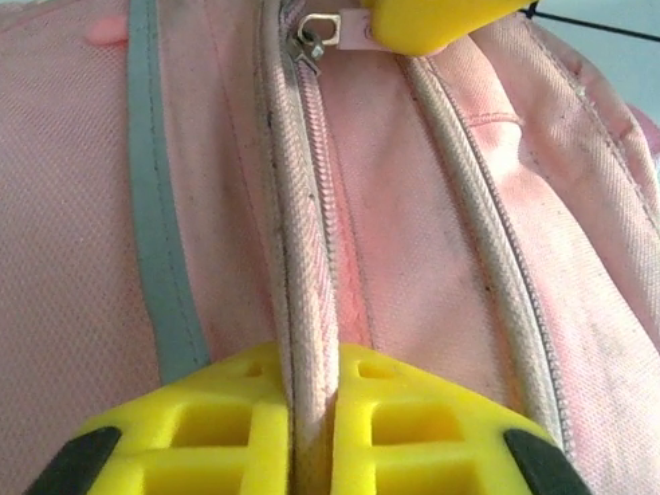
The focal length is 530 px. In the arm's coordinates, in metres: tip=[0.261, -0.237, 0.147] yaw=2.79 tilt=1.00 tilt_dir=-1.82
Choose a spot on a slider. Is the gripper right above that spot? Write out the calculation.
Slider: at (319, 31)
Going straight down, the gripper lands at: (300, 374)
Offset right in the image ≈ 0.007 m
Offset up in the image ≈ 0.078 m
Image right, in the arm's axes = (cos(yaw), sin(yaw)) = (cos(2.79), sin(2.79)) = (-0.939, 0.344)
Image up, in the arm's axes = (-sin(yaw), cos(yaw)) = (-0.344, -0.939)
Move = offset right × image right + offset up × image up = 0.007 × (-0.939, 0.344) + 0.078 × (-0.344, -0.939) = (-0.033, -0.071) m
New position = tip + move = (0.261, -0.237) + (-0.033, -0.071) = (0.228, -0.308) m
Distance to move = √((-0.033)² + (-0.071)²) = 0.078 m
Lined up (within 0.02 m)? 0.078 ≥ 0.02, so no
